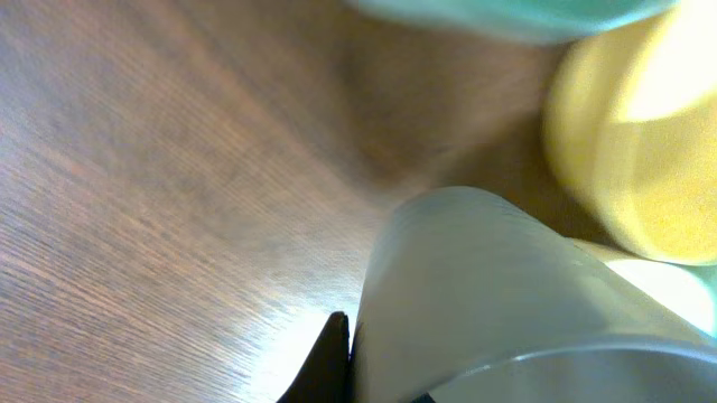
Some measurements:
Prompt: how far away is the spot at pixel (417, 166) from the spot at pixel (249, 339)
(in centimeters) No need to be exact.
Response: ~11 cm

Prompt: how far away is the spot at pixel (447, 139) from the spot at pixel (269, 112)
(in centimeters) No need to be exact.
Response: ~7 cm

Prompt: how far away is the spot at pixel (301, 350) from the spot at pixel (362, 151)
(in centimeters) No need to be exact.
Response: ~11 cm

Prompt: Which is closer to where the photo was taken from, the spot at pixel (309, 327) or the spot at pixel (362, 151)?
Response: the spot at pixel (362, 151)

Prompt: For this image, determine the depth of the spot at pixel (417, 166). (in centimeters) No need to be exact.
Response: ~16 cm

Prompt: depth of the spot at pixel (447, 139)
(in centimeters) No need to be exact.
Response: ~16 cm

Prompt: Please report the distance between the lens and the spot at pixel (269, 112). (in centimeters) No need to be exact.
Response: ~14 cm

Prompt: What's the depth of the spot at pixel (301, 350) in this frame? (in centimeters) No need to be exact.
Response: ~18 cm

